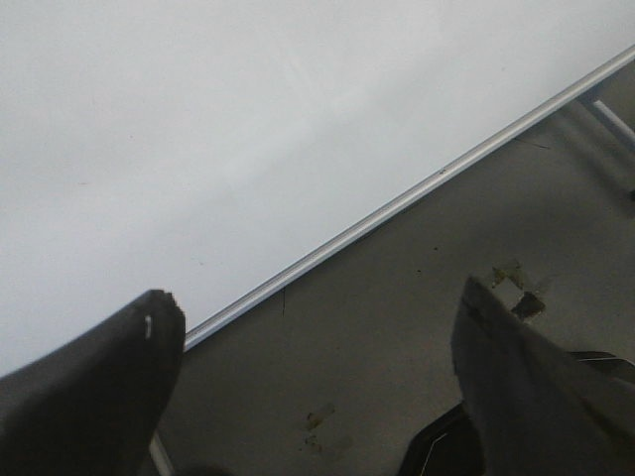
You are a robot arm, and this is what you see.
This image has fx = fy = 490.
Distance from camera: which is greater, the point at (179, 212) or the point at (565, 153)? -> It would be the point at (565, 153).
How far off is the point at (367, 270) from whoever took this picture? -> 1.115m.
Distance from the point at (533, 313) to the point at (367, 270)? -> About 0.362m, straight-line.
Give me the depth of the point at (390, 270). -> 1.110m or so.
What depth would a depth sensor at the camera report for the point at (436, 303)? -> Maybe 1.073m.
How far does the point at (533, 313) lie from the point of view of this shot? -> Approximately 1.044m.
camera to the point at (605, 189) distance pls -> Estimated at 1.130m.
